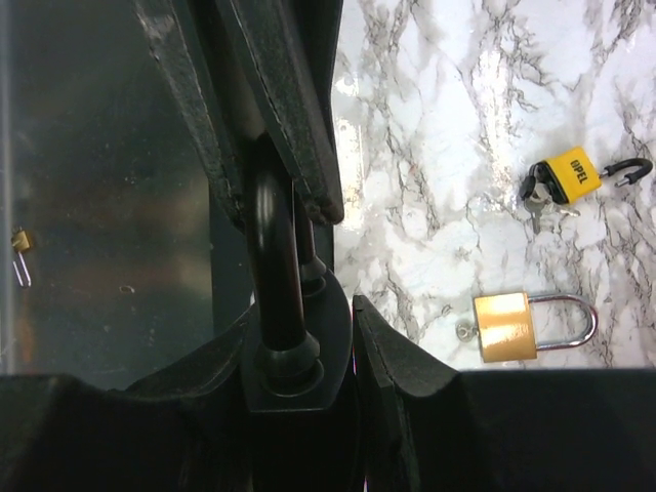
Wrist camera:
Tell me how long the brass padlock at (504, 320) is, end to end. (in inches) Maybe 4.4 inches.
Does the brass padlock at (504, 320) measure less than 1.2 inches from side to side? Nope.
